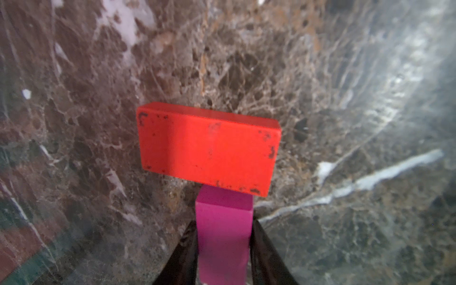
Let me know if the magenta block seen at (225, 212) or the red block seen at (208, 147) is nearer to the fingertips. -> the magenta block
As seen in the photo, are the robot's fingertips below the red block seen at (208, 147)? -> yes
